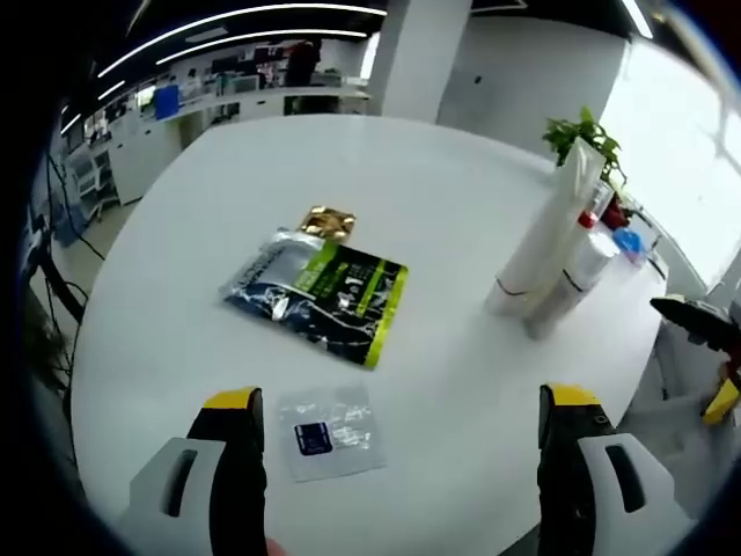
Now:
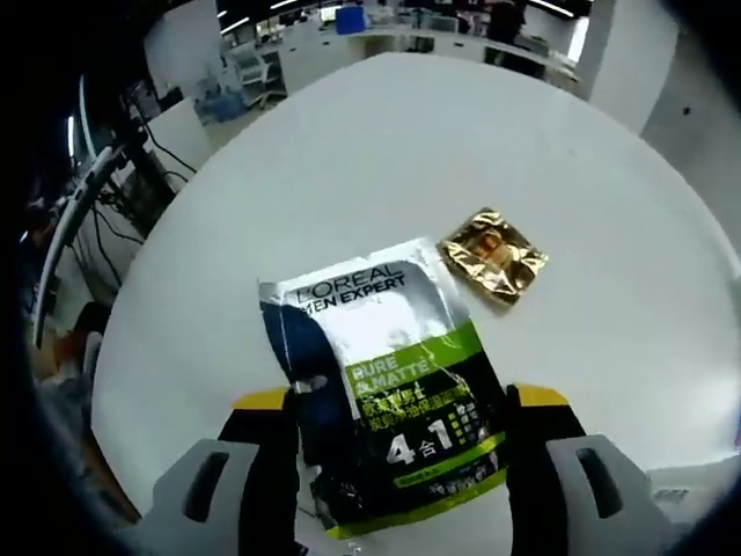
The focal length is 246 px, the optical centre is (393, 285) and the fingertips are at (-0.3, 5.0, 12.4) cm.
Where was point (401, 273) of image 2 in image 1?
[283, 246]
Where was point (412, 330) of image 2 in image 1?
[303, 263]
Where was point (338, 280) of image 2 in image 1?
[255, 264]
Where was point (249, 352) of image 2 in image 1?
[226, 327]
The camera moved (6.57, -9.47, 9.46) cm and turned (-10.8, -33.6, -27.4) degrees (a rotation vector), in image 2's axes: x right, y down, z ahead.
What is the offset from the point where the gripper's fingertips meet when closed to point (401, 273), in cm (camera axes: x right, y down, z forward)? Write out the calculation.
Match in image 1: (283, 246)
Lens distortion: too large to triangulate
Depth by eye ≈ 15.0 cm
Right of the camera = (x - centre x) * depth / focal length = (401 - 393) * 15.0 / 246 = 0.5 cm
Down from the camera = (y - centre y) * depth / focal length = (273 - 285) * 15.0 / 246 = -0.7 cm
Offset = (right, down, depth) - fingertips = (0.5, -0.7, 15.0) - (-0.3, 5.0, 12.4) = (0.8, -5.7, 2.6) cm
Between the fingers? no
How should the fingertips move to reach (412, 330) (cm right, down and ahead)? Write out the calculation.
Match in image 1: (303, 263)
Lens distortion: small
Without the rotation = (303, 263) rotated by (10.8, 33.6, 27.4) degrees = (479, 211)
Shift in y = 211 - 330 = -119 px
Pixels from centre = 211 - 285 = -74 px
Depth = (focal length * move down - pixels from centre * move ahead) / shift = (246 * (-9.47) - (-74) * 9.46) / (-119) = (-2329.62 - (-700.04)) / (-119) = -1629.58 / (-119) = 13.7 cm
Right of the camera = (x - centre x) * depth / focal length = (412 - 393) * 13.7 / 246 = 1.1 cm
Down from the camera = (y - centre y) * depth / focal length = (330 - 285) * 13.7 / 246 = 2.5 cm
Offset = (right, down, depth) - fingertips = (1.1, 2.5, 13.7) - (-0.3, 5.0, 12.4) = (1.4, -2.5, 1.3) cm
Between the fingers? no
